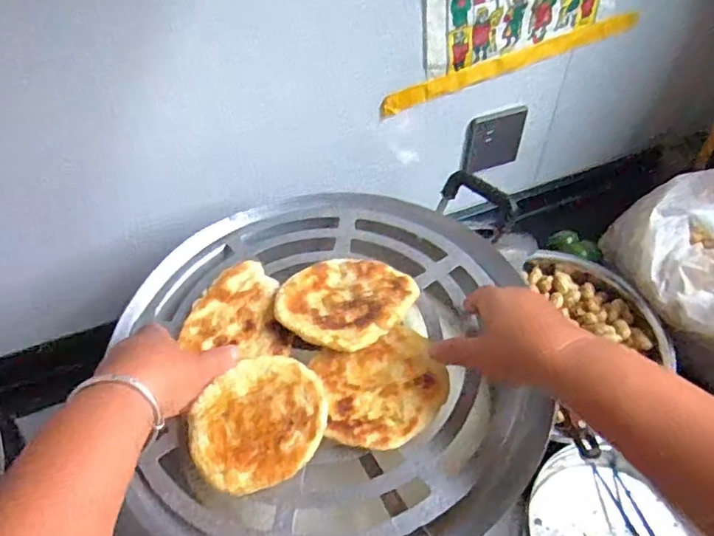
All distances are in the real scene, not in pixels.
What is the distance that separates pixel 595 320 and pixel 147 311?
0.487 meters

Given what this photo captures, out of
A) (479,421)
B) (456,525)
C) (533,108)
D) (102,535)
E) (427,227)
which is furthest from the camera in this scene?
(533,108)

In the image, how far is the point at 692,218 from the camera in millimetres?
643

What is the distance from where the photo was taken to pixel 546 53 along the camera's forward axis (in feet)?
2.227

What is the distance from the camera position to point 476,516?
399mm

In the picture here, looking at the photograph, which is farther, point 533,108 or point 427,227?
point 533,108

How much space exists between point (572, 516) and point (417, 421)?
0.294 m

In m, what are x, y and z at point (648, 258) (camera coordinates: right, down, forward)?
(0.334, -0.011, 0.634)

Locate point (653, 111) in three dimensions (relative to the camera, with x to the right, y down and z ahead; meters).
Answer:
(0.449, -0.237, 0.839)

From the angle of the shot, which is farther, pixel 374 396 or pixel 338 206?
pixel 338 206

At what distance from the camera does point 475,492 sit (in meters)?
0.409

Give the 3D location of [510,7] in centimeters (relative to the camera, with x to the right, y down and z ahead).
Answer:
(16.7, -28.4, 60.3)

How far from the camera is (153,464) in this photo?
0.419m

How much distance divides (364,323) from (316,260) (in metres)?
0.111

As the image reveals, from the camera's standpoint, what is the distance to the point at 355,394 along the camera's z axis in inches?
17.47

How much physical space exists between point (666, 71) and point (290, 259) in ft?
2.040

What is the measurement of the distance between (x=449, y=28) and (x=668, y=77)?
0.403 metres

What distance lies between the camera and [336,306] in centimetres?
48.4

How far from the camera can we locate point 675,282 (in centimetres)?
60.8

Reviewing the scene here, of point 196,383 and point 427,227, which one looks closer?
point 196,383

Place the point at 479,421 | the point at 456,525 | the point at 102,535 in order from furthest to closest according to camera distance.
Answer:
the point at 479,421 → the point at 456,525 → the point at 102,535

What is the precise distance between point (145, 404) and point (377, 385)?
0.603 ft

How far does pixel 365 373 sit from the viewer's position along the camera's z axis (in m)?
0.456
